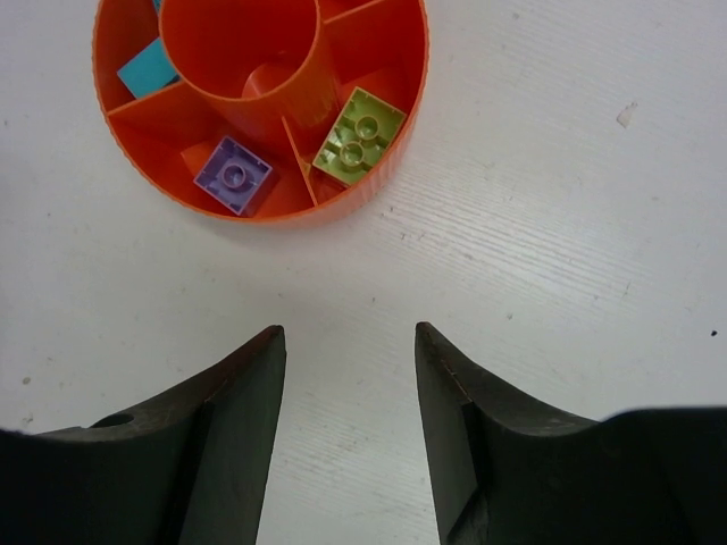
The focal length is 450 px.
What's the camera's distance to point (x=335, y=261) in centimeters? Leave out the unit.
28.8

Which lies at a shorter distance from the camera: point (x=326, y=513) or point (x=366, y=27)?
point (x=366, y=27)

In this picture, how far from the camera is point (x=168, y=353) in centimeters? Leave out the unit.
29.5

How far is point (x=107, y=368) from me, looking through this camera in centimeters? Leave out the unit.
29.8

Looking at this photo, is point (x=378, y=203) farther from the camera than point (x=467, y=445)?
Yes

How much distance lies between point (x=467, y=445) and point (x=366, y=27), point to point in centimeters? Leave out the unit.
19.7

